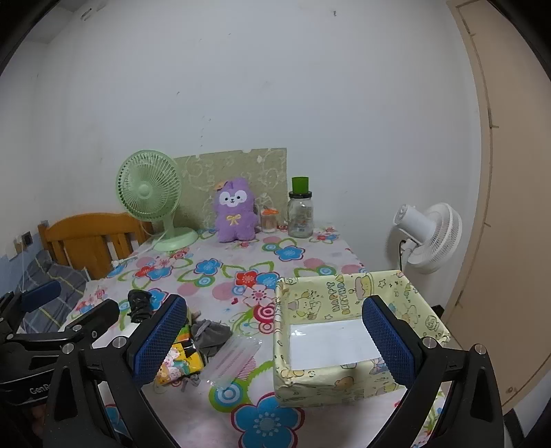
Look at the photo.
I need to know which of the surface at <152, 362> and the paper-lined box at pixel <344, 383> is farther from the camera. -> paper-lined box at pixel <344, 383>
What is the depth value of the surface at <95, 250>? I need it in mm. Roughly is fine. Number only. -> 781
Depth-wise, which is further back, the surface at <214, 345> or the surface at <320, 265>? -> surface at <320, 265>
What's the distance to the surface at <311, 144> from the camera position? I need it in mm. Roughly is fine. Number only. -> 705
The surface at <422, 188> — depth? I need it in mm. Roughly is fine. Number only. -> 765
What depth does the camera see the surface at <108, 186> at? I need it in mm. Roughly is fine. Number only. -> 710
